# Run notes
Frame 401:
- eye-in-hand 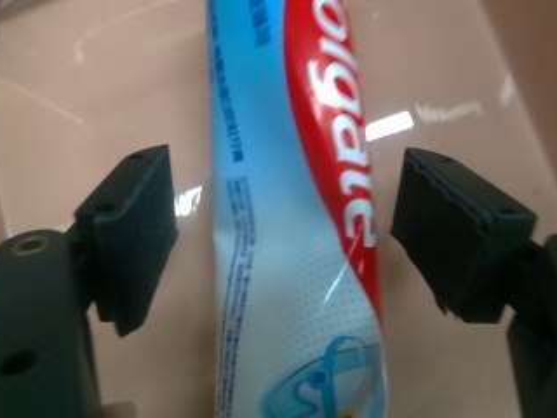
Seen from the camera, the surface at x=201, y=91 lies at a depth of 5.1 inches.
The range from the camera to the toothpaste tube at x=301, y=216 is 3.3 inches.
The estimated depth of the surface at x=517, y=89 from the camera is 4.7 inches.
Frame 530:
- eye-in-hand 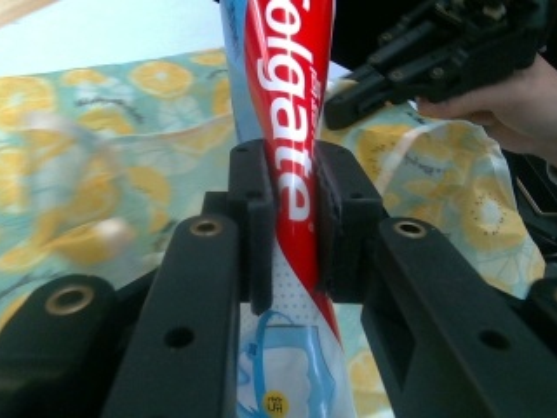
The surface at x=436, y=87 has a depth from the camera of 9.1 inches.
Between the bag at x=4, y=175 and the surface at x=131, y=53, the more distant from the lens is the surface at x=131, y=53.
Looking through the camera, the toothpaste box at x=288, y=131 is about 3.9 inches away.
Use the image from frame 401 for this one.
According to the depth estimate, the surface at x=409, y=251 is 4.0 inches from the camera.
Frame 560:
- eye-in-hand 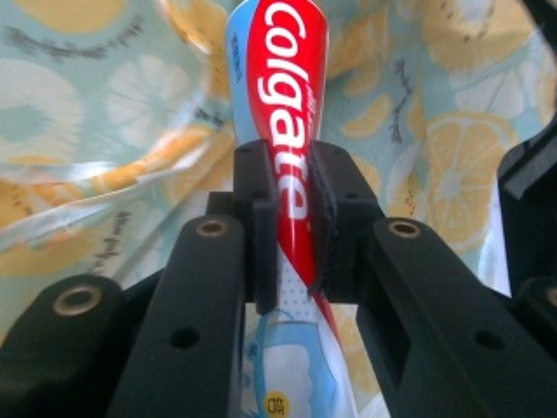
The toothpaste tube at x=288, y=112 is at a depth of 4.2 inches.
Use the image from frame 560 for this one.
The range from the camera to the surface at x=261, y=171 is 3.6 inches.
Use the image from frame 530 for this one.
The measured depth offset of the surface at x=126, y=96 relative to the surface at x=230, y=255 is 8.7 inches.
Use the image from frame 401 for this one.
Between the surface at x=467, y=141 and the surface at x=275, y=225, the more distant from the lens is the surface at x=467, y=141.
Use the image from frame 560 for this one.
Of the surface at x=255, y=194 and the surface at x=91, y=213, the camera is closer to the surface at x=255, y=194.
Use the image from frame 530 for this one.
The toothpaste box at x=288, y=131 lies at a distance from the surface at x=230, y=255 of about 1.7 inches.
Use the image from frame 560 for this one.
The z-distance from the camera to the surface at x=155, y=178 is 7.3 inches.
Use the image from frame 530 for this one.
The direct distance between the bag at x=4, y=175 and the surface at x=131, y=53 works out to 6.8 inches.
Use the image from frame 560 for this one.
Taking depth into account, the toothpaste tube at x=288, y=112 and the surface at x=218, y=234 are 1.9 inches apart.
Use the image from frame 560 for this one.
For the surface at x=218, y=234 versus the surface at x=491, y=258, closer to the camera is the surface at x=218, y=234.
